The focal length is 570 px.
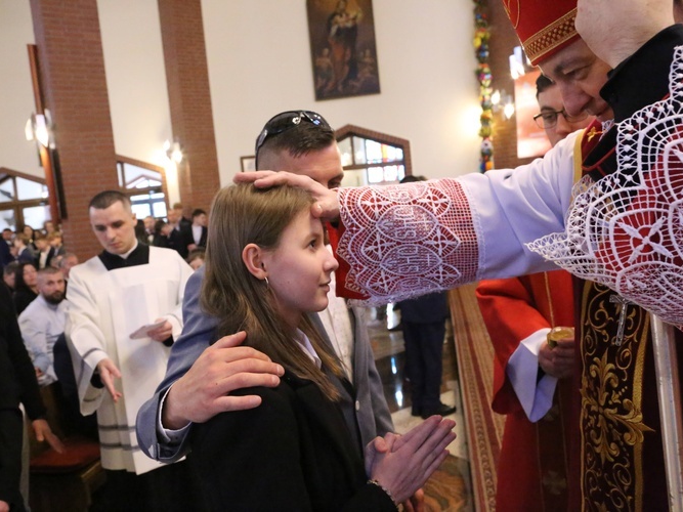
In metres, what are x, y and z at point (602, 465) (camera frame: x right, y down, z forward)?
(0.51, 0.41, 1.10)

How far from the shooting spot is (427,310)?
4635mm

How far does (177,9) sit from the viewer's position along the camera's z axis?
1129 centimetres

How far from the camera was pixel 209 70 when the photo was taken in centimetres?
1205

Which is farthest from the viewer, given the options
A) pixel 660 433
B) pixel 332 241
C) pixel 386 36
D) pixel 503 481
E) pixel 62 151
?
pixel 386 36

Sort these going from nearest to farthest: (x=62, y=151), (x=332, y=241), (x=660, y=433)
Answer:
(x=660, y=433) → (x=332, y=241) → (x=62, y=151)

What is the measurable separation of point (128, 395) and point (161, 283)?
26.1 inches

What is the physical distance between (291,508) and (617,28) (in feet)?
2.95

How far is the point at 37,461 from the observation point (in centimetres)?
321

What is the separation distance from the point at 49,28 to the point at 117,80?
689cm

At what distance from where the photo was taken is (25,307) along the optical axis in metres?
5.13

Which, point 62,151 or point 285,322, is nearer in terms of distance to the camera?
point 285,322

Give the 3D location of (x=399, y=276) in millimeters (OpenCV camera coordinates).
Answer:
(124, 45, 1208)

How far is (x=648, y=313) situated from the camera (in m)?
1.01

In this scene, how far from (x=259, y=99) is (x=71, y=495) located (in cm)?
1026

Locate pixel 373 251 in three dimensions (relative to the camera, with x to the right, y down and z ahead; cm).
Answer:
(7, -1, 119)

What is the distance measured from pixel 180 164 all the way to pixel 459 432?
30.0 ft

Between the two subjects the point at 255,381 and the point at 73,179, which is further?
the point at 73,179

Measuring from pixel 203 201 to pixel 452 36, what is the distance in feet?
20.6

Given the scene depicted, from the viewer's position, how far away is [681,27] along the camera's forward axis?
711 millimetres

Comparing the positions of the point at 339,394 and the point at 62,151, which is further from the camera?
the point at 62,151

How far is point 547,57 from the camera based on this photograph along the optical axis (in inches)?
45.0

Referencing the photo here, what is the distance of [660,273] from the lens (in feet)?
2.34
